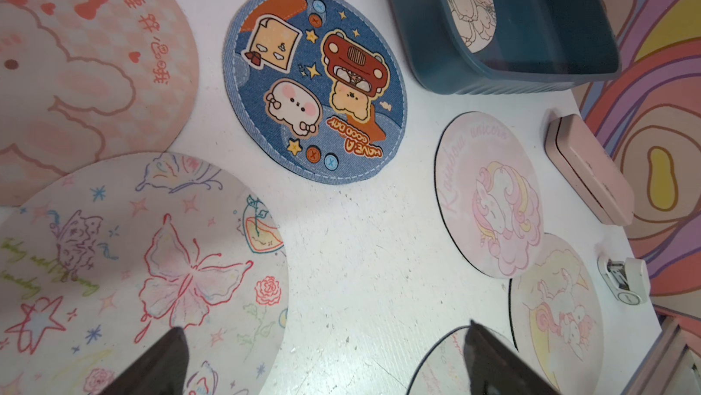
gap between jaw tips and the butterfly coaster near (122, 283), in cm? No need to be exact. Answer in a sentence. Measured at the fingertips, my distance to the butterfly coaster near (122, 283) is 14 cm.
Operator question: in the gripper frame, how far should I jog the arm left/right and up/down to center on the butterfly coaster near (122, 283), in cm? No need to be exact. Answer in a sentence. The alignment correction needed for the butterfly coaster near (122, 283) in the gripper frame is 12 cm to the left and 4 cm down.
